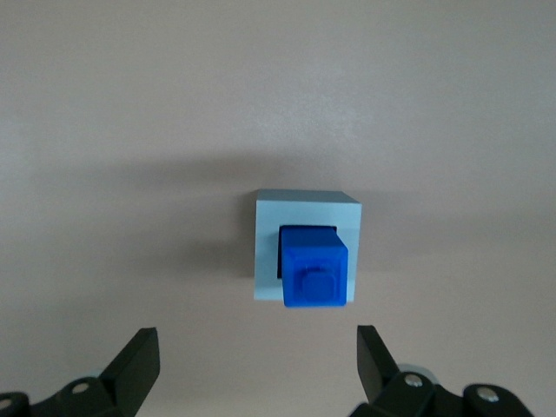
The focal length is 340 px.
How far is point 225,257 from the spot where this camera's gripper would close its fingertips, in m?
0.224

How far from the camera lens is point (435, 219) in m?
0.374

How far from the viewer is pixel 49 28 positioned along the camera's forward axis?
0.325 m

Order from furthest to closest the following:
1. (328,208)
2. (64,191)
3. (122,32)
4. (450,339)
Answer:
(450,339) > (64,191) > (122,32) > (328,208)

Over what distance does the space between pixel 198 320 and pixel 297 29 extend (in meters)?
0.332

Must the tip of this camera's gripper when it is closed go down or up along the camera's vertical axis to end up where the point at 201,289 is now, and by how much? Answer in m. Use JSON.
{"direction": "down", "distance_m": 0.038}

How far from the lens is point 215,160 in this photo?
1.161ft

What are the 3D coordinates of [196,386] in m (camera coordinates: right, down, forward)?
(-0.102, 0.212, 0.398)

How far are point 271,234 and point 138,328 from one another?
0.698 feet

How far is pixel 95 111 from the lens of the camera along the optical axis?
0.341 meters

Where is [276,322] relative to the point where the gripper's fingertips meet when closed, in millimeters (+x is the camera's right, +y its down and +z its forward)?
(4, 79, 234)

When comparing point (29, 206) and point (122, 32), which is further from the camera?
point (29, 206)

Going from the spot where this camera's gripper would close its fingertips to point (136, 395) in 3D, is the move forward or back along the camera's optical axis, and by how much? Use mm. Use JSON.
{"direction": "back", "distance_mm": 38}

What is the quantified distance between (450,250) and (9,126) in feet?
1.613

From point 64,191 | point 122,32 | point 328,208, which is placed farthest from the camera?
point 64,191

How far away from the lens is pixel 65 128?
342 mm

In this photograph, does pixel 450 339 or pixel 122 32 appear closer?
pixel 122 32

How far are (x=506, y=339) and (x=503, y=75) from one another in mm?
307

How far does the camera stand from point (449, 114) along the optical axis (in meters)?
0.354

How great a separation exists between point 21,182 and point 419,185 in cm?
42.6

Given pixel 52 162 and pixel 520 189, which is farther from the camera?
pixel 520 189

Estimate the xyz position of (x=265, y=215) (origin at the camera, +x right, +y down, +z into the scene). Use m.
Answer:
(-0.014, 0.005, 0.292)

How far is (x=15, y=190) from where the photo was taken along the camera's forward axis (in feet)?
1.153

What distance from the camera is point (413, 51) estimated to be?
0.341m

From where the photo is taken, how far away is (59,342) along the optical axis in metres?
0.382

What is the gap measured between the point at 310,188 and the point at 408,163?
11.0 cm

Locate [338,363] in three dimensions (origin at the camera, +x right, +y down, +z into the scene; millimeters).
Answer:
(68, 186, 401)
